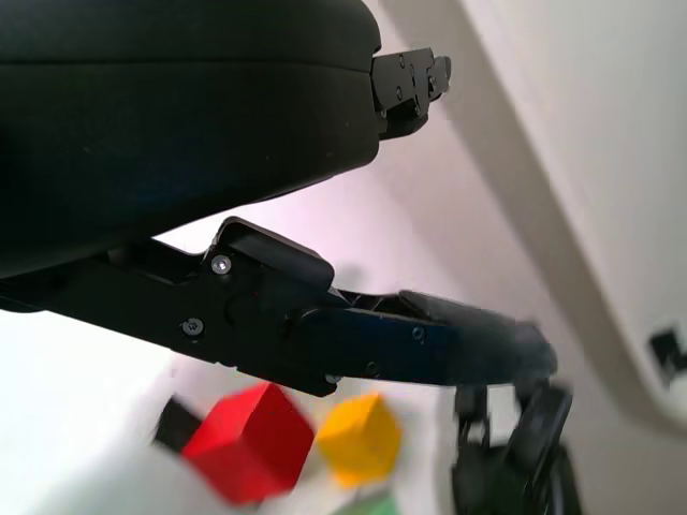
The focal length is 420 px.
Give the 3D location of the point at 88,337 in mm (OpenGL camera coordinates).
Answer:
(-134, -44, -220)

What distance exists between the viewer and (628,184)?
533 millimetres

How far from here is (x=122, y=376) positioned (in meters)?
0.226

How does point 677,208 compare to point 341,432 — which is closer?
point 341,432

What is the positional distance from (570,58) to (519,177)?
148 mm

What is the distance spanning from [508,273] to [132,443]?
562 mm

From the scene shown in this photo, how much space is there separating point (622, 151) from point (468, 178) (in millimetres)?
183

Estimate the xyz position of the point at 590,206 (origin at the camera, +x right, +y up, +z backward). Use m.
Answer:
(0.322, 0.061, -0.542)

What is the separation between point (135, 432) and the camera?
0.728 feet

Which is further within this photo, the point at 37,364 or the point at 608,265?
the point at 608,265

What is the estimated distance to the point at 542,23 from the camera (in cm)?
43.4

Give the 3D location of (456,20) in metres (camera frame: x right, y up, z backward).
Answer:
(0.119, 0.244, -0.437)

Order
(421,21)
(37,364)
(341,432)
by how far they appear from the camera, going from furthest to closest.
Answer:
(421,21)
(341,432)
(37,364)

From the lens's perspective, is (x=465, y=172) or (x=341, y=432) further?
(x=465, y=172)

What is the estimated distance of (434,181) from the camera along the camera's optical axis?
0.568 metres

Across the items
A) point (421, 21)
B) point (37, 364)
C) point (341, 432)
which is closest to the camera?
point (37, 364)

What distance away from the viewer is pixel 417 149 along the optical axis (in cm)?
54.1

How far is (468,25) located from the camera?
1.428 feet

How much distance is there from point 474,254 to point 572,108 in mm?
234

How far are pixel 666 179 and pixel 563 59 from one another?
0.749ft

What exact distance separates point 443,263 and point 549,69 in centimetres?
28.5

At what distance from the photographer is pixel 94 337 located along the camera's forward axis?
0.222m

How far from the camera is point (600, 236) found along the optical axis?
0.566 meters
